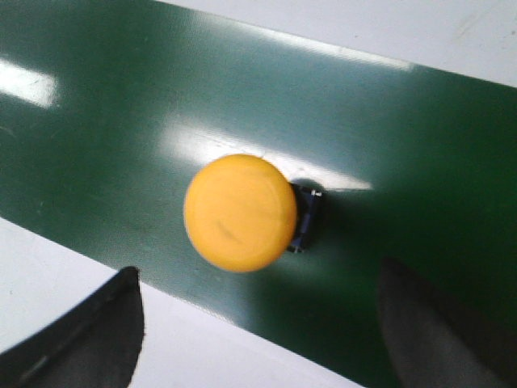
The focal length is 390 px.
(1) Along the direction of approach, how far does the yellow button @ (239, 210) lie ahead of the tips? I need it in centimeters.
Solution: 1.8 cm
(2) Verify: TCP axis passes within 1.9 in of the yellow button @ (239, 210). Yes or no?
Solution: yes
